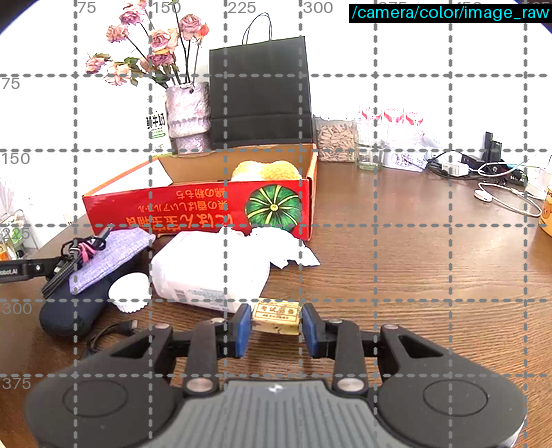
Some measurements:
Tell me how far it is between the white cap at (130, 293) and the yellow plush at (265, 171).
24.4 centimeters.
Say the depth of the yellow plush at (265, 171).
35.5 centimeters.
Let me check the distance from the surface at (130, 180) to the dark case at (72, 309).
21.0 centimeters.
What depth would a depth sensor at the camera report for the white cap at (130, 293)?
20.0 centimeters.
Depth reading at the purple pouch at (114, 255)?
20.0 centimeters.
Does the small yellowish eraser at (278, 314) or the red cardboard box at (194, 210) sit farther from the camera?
The red cardboard box.
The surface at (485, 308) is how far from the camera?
16.7 centimeters.
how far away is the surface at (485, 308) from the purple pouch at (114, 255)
33.8 centimeters.
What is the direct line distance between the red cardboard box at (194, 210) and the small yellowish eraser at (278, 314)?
18.2 centimeters.
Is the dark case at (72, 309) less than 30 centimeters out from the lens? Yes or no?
Yes.
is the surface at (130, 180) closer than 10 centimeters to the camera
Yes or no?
No.
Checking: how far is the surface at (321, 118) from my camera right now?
54.6 centimeters.
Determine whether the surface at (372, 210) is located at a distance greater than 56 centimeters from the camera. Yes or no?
No.
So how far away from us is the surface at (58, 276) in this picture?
18.6 centimeters.
